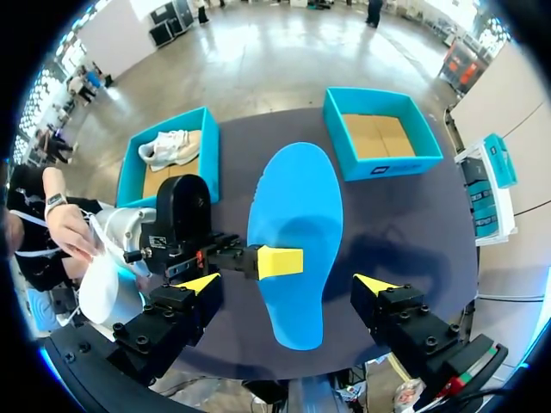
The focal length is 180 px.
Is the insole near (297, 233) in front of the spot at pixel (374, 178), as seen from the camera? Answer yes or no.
Yes.
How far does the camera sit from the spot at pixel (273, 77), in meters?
1.708 meters from the camera.
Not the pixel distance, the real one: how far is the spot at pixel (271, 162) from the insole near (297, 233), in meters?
Best guess: 0.071 meters.
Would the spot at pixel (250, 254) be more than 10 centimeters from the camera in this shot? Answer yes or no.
Yes.
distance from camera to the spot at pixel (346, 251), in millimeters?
About 518 millimeters.
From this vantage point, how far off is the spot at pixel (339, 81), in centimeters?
Maybe 170.6 centimeters.
